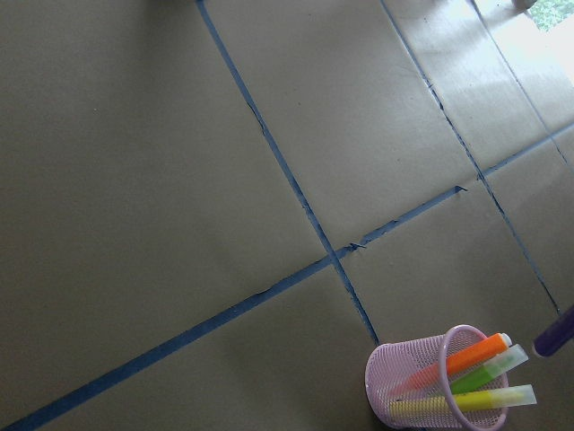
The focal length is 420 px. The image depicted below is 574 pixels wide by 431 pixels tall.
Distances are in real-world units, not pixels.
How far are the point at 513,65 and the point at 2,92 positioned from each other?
1054 mm

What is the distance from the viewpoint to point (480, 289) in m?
0.584

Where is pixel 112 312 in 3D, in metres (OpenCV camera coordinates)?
(-0.131, 0.072, 0.312)

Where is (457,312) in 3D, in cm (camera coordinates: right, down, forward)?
(22.1, 12.3, 53.8)

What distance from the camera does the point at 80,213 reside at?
32.5 centimetres

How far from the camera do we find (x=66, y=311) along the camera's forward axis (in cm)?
29.6

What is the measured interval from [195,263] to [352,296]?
179 millimetres

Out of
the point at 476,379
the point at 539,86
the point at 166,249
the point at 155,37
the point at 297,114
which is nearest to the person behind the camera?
the point at 166,249

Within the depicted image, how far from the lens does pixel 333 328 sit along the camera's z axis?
0.418 meters

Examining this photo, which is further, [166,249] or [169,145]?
[169,145]

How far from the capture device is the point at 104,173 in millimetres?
347

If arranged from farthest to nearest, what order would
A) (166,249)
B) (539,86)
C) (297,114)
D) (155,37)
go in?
(539,86) > (297,114) > (155,37) > (166,249)

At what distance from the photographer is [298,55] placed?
0.549 metres

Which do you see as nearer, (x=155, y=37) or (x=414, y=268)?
(x=155, y=37)

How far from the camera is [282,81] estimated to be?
1.685 ft

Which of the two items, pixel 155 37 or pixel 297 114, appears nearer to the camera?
pixel 155 37

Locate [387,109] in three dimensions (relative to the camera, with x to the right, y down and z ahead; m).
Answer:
(0.149, -0.159, 0.620)

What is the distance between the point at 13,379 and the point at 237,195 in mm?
232

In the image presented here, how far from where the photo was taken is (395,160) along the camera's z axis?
23.07 inches

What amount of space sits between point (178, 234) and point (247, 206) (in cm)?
8.1

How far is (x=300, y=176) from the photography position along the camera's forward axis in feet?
1.546

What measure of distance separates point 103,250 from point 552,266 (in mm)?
738

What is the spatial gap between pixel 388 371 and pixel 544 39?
126.1 centimetres
